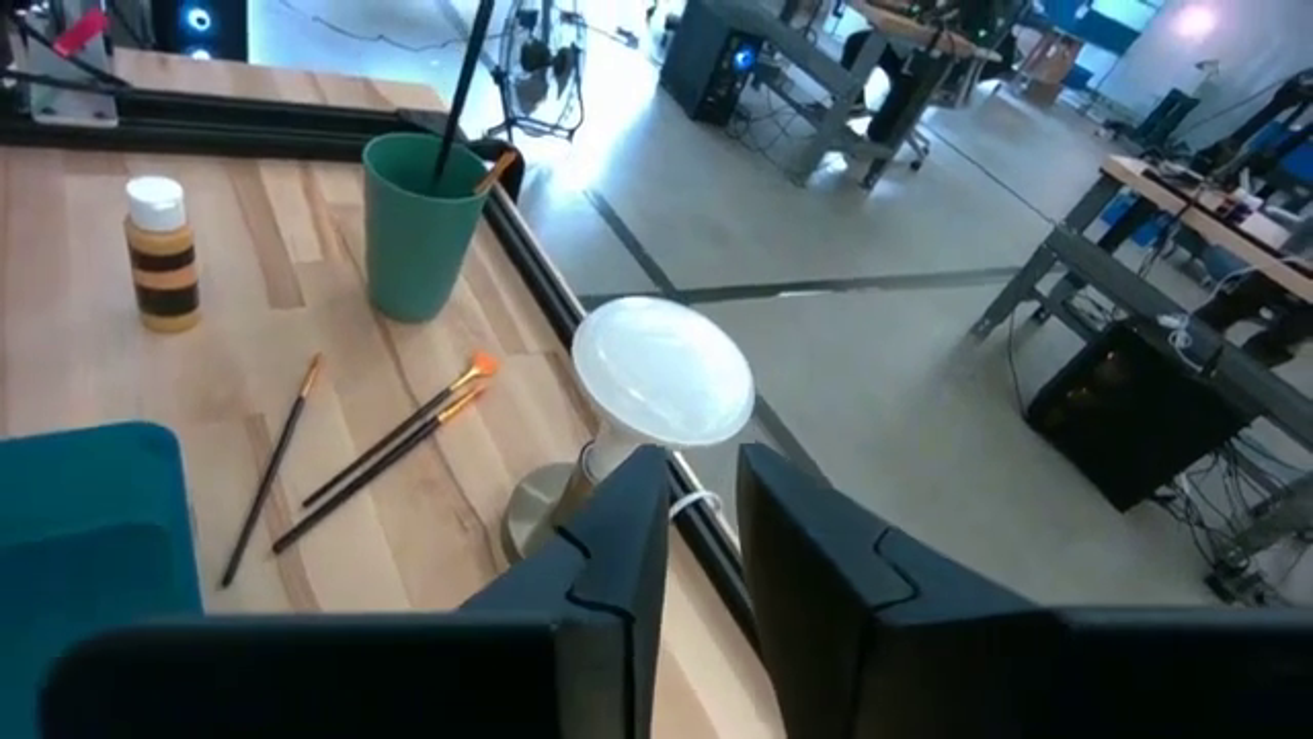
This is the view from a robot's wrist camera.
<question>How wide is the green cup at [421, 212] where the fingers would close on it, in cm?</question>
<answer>7.5</answer>
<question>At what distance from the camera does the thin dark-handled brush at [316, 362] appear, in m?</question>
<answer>0.459</answer>
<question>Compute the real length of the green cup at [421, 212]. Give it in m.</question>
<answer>0.136</answer>
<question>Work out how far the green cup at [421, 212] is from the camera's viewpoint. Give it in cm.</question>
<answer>44.3</answer>
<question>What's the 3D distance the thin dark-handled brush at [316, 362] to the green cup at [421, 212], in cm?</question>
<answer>12.7</answer>
